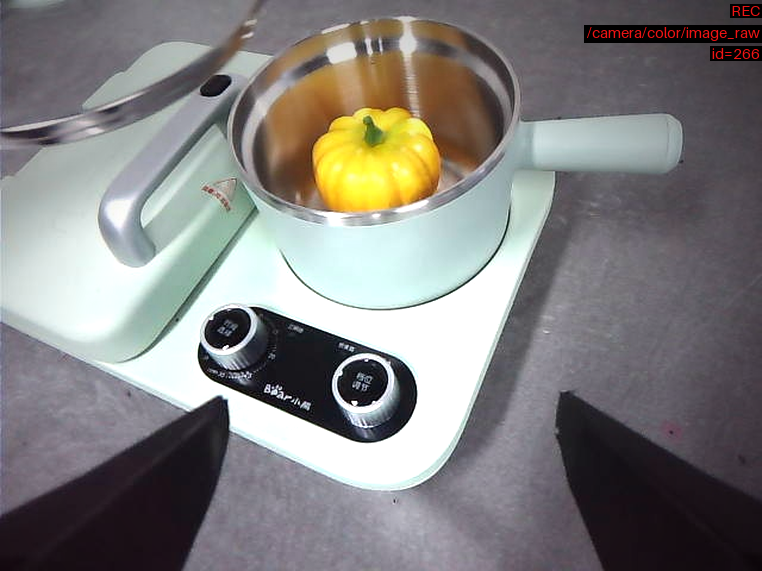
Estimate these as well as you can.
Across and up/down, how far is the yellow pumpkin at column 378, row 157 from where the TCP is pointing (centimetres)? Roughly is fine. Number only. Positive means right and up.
-1, +3

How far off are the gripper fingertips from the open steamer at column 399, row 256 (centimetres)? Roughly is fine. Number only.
16

